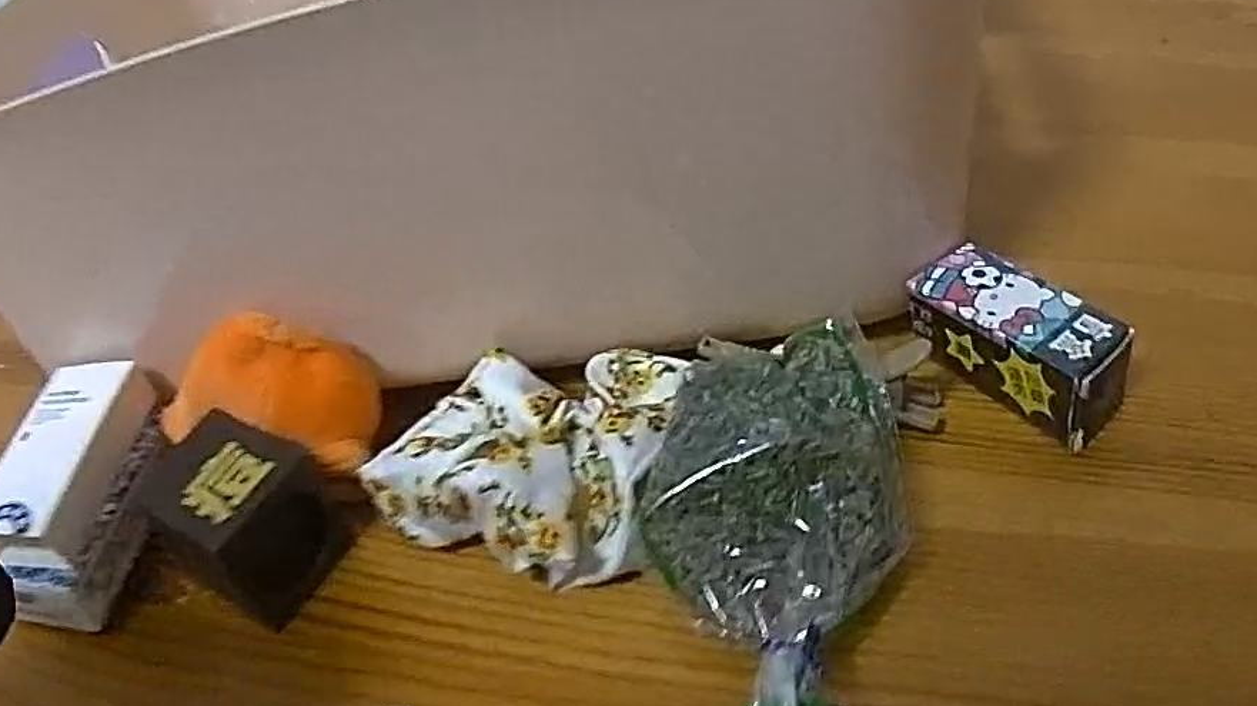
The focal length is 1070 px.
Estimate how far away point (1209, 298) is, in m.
0.268
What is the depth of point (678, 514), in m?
0.214
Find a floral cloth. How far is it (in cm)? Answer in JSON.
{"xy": [531, 481], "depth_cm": 21.9}
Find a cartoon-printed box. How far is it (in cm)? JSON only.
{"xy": [1023, 338], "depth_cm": 23.1}
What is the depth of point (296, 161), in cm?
20.6
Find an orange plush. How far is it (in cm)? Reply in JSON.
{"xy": [281, 374], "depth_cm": 23.7}
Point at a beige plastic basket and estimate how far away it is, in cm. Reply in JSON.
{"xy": [474, 153], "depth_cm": 21.0}
